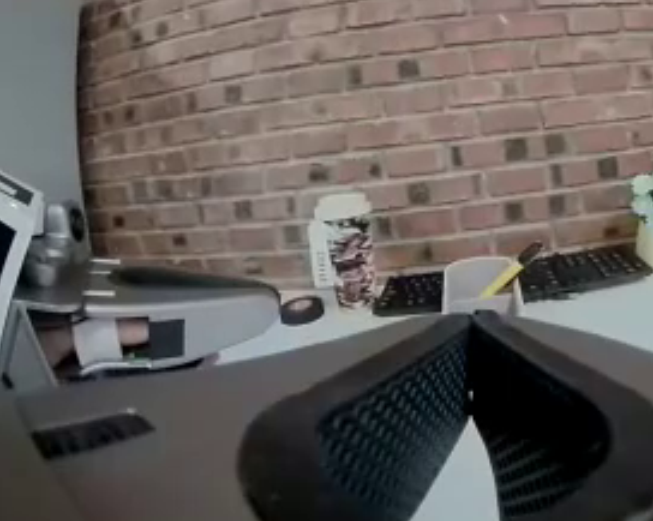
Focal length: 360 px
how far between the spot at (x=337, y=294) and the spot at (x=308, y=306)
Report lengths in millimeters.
57 mm
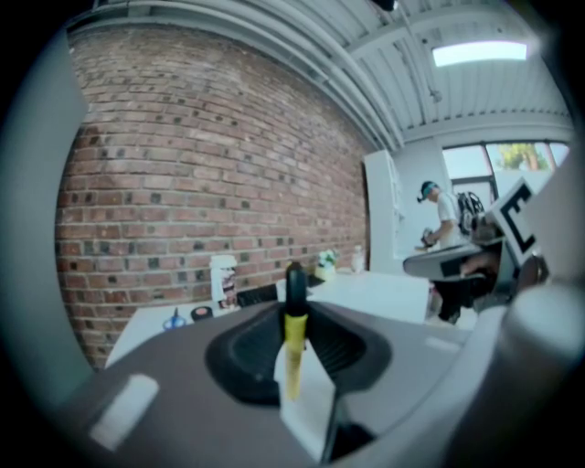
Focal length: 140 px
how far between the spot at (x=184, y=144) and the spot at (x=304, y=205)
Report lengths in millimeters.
677 mm
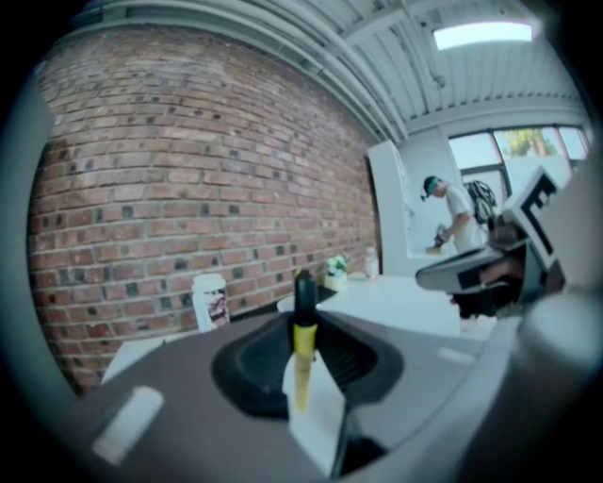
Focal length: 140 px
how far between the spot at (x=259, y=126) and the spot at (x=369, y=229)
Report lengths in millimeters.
1157 mm
